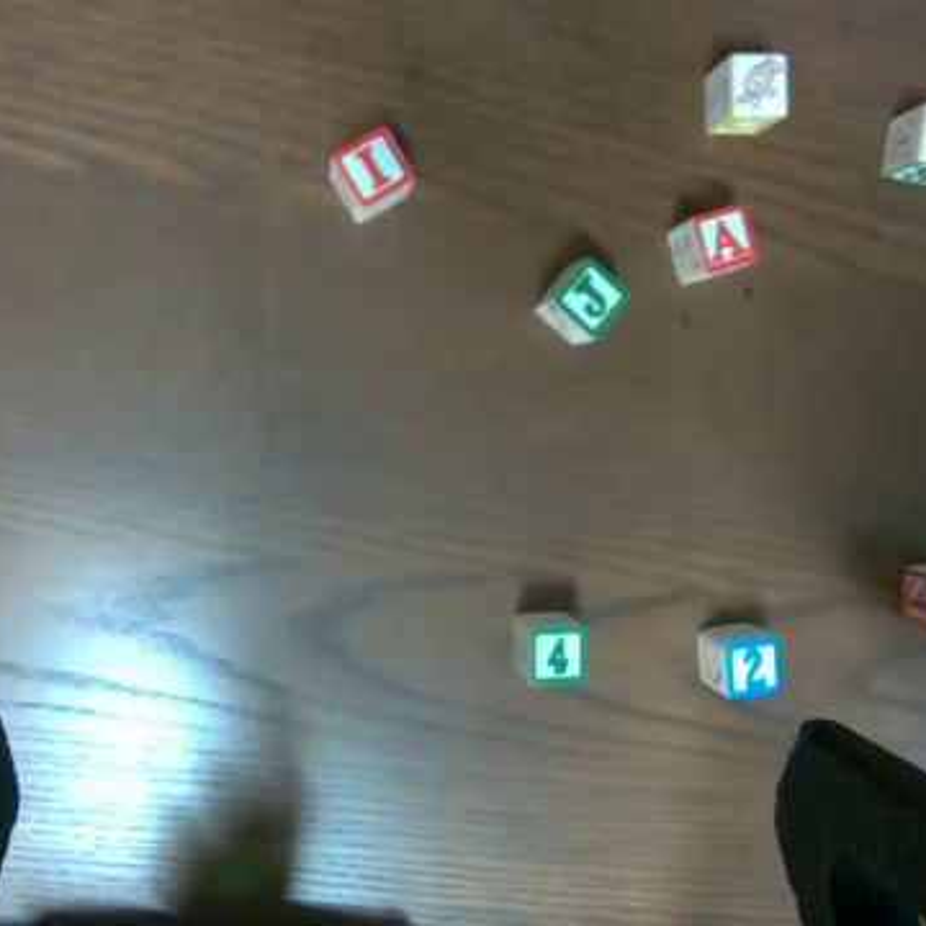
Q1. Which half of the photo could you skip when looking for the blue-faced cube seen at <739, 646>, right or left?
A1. left

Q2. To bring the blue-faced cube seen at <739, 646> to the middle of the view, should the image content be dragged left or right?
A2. left

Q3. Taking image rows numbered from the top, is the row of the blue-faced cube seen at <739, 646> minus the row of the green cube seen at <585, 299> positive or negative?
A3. positive

